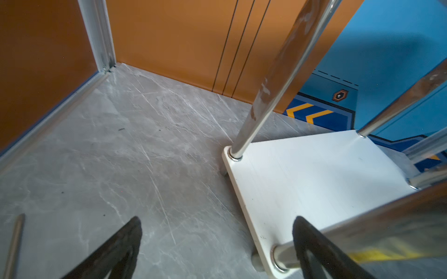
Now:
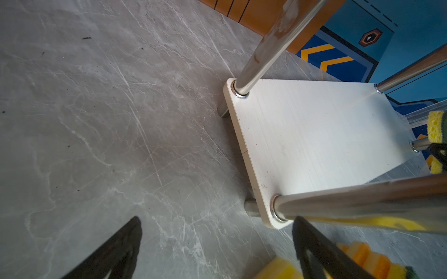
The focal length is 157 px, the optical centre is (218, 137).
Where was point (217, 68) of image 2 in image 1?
[217, 136]
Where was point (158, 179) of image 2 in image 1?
[172, 238]
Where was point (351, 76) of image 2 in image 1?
[336, 124]
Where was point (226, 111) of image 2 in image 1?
[226, 172]
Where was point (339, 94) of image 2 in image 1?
[322, 144]
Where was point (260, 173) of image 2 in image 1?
[258, 225]
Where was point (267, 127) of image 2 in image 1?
[261, 183]
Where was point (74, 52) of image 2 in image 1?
[112, 140]
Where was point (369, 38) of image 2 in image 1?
[339, 95]
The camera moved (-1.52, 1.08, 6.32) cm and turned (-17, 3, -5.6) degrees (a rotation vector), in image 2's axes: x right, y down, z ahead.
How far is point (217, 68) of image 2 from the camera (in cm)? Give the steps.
Same point in image 1: (217, 136)
Lens distortion: small, but non-square pixels can throw off triangulation
Estimated depth ≈ 32.5 cm
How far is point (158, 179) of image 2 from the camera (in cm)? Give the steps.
Same point in image 1: (172, 238)
Lens distortion: small, but non-square pixels can throw off triangulation
Estimated depth ≈ 21.2 cm
